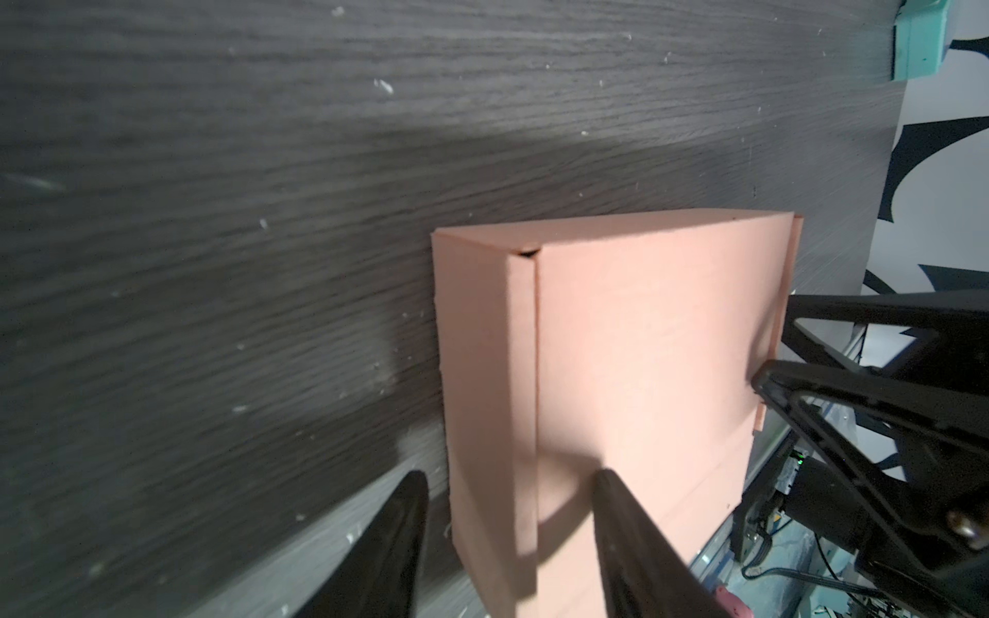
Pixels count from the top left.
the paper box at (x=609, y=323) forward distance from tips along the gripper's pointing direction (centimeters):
0.9
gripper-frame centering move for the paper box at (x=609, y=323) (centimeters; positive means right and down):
(2.5, -4.5)
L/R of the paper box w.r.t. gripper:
right
